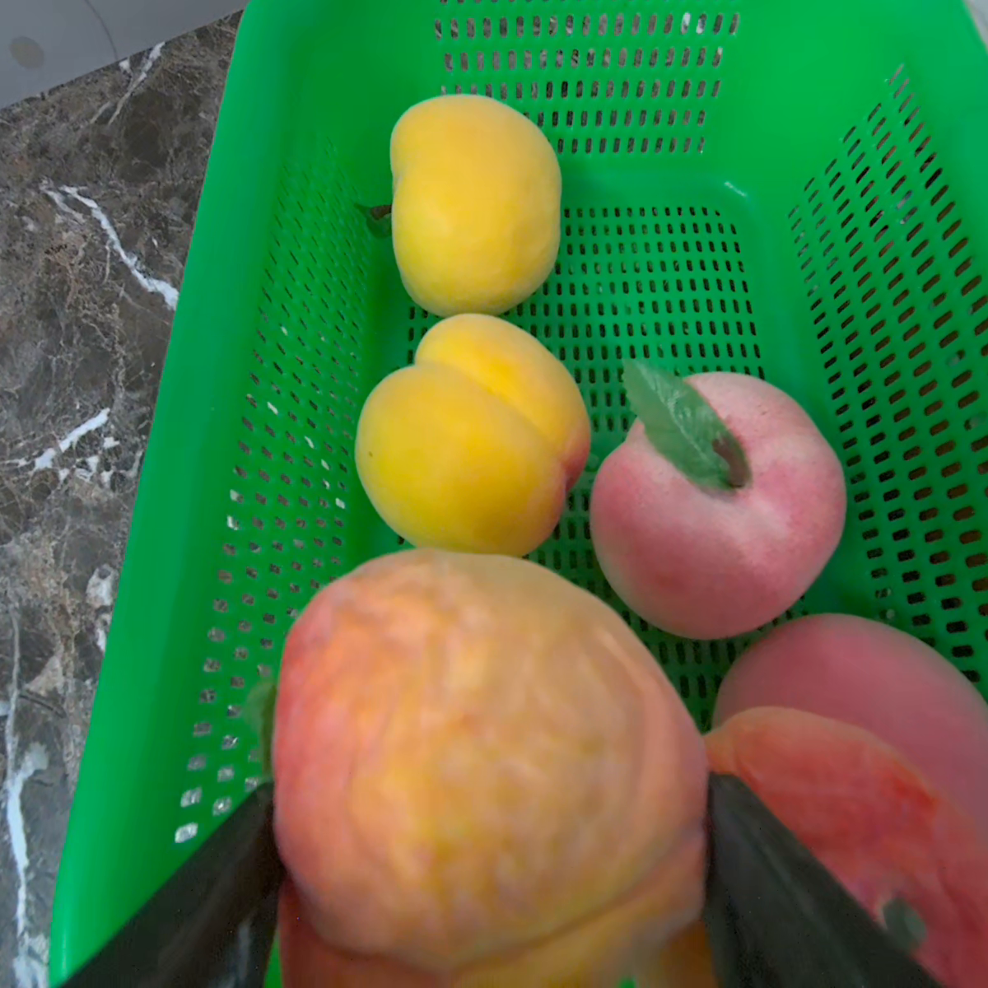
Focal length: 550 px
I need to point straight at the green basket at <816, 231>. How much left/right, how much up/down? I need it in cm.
right 14.2 / up 7.3

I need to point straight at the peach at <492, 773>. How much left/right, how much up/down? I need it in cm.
left 0.1 / up 2.9

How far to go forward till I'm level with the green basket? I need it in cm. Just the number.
21.0

